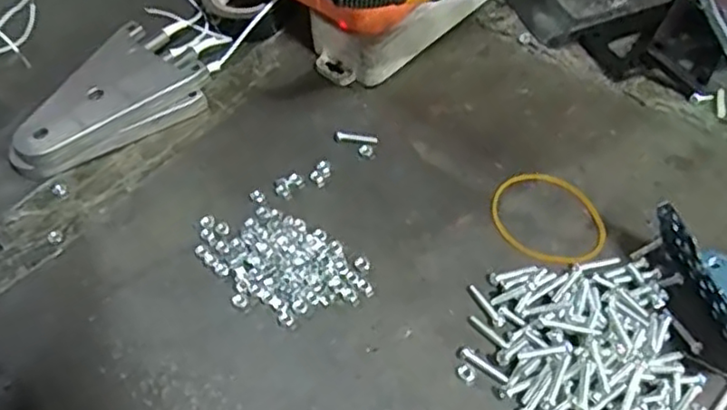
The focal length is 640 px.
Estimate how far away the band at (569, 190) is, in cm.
32.2
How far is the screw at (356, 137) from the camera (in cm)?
35.7
